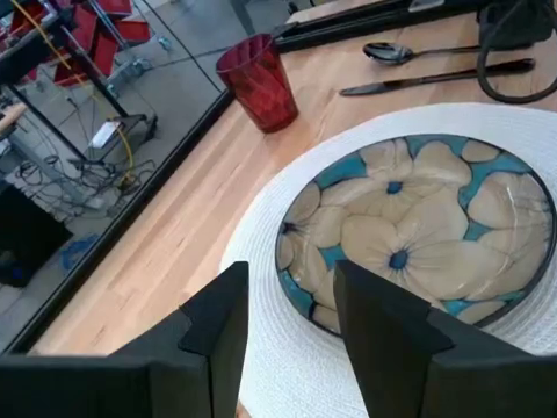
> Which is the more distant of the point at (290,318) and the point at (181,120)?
point at (181,120)
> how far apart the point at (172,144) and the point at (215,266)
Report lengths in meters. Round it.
2.6
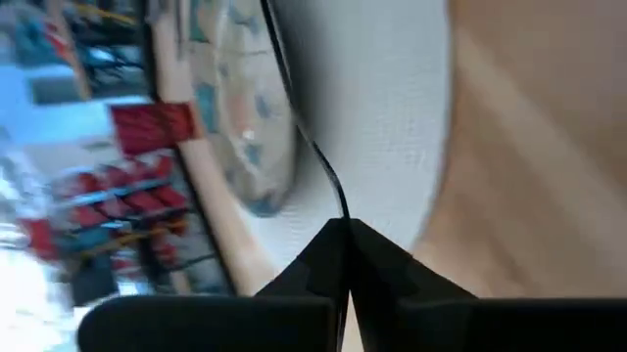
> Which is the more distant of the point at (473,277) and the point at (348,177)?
point at (348,177)
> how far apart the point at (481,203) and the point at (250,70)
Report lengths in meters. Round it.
0.2
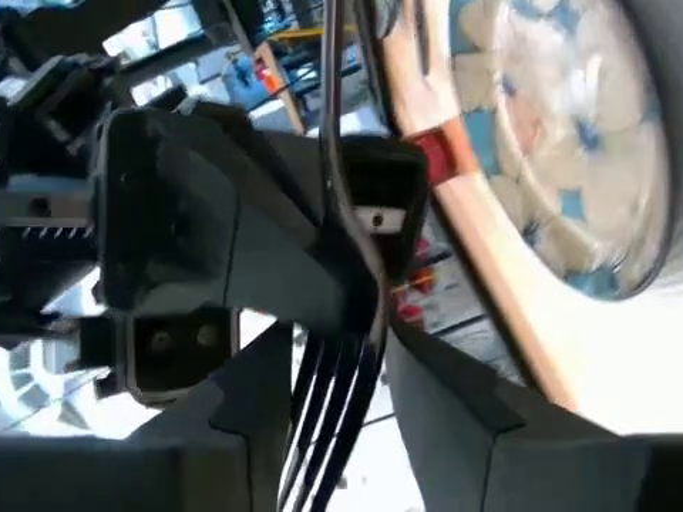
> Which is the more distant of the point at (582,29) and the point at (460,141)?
point at (460,141)
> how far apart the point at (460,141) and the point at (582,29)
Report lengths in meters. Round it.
0.3
